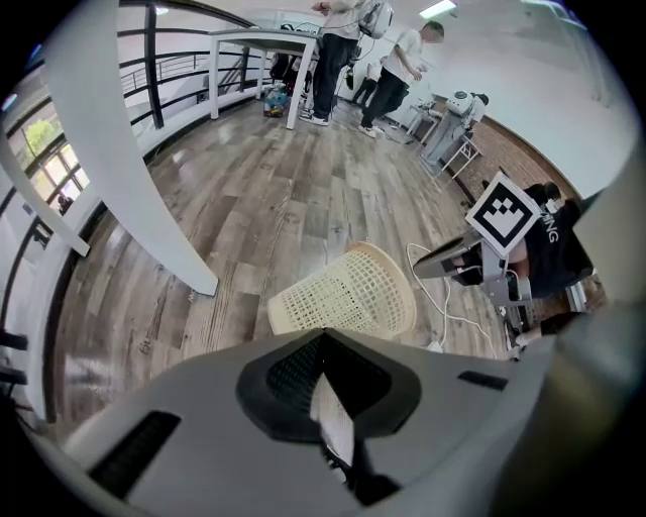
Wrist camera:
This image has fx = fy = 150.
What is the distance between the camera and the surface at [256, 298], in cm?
43
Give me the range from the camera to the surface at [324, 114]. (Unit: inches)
48
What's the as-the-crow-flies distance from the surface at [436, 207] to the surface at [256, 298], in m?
1.55
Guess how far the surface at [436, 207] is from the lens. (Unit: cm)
117
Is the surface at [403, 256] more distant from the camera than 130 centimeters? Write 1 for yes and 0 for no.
0
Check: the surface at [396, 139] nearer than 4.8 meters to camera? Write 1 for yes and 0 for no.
1
